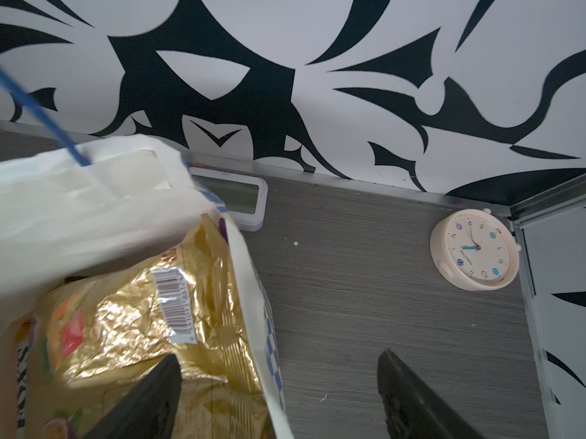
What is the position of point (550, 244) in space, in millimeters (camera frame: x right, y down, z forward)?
(463, 43, 462)

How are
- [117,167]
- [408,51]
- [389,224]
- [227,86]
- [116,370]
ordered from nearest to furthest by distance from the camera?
[117,167]
[116,370]
[408,51]
[227,86]
[389,224]

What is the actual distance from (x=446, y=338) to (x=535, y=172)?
0.935ft

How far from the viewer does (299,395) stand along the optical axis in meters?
0.34

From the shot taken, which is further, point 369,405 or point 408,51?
point 369,405

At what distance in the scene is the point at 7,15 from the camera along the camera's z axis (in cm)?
29.1

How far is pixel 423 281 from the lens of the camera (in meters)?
0.42

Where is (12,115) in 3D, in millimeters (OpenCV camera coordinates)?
(-528, -182, 440)

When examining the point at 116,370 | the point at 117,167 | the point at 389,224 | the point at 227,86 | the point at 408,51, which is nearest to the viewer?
the point at 117,167

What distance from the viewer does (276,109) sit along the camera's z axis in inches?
14.45

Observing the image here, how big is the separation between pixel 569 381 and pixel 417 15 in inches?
21.91

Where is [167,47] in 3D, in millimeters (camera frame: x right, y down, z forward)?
(-158, -201, 302)

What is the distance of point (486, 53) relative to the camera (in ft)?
0.87

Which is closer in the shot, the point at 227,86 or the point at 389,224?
the point at 227,86

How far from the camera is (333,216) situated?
0.44 meters

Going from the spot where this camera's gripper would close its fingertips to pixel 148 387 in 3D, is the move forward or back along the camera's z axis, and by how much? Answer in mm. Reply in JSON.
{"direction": "back", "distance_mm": 23}

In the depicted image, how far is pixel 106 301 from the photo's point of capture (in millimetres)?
192

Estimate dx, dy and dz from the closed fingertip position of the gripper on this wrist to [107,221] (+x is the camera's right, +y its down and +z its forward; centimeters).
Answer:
(-13.6, -5.0, 8.4)

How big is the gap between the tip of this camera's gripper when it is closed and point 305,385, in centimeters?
30.4

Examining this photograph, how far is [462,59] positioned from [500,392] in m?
0.43

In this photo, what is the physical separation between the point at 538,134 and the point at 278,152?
0.37 metres

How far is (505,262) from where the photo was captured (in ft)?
1.36

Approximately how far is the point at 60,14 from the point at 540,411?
808 millimetres

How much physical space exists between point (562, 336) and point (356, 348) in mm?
358

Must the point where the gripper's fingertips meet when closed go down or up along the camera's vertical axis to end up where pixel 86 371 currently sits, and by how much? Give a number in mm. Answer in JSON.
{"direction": "down", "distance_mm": 64}

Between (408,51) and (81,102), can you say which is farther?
(81,102)

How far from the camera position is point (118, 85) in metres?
0.36
